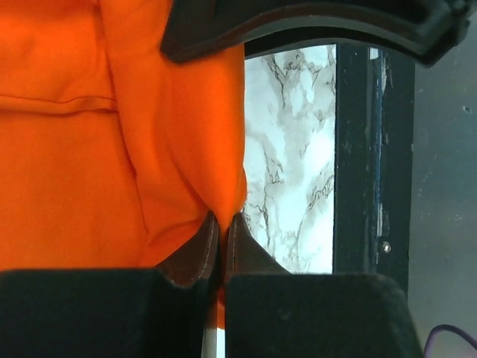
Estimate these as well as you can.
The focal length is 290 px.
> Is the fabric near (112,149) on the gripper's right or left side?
Left, as far as I can tell.
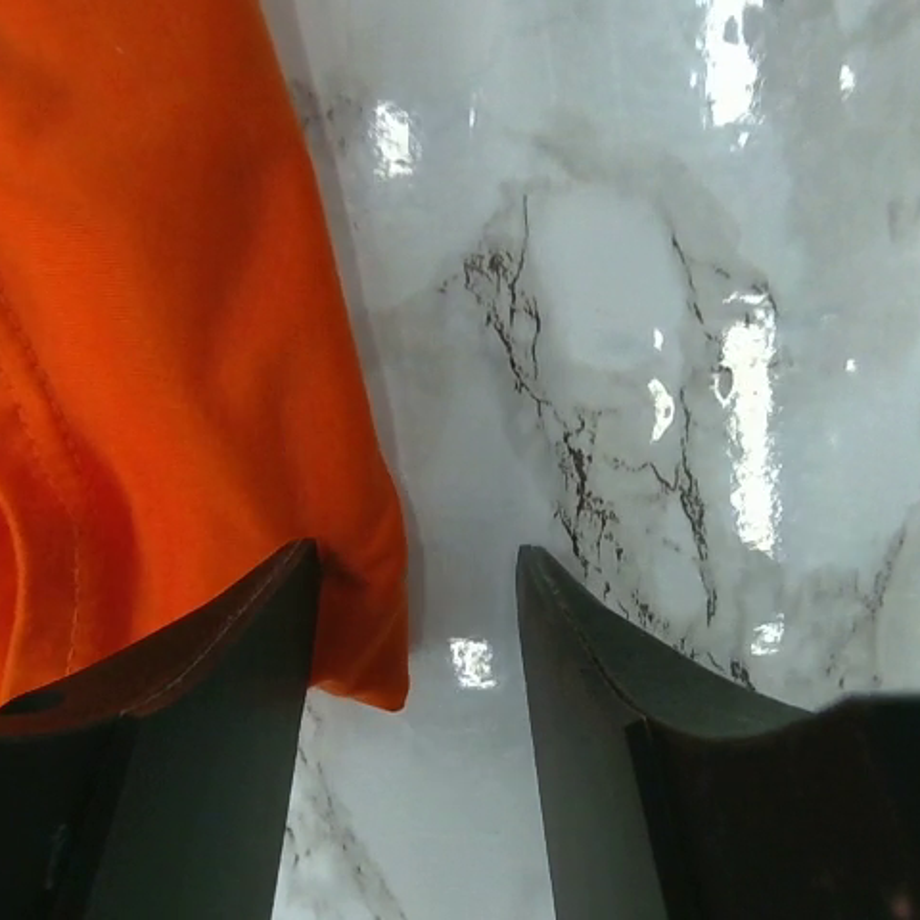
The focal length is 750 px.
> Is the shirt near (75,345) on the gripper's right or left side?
Left, as far as I can tell.
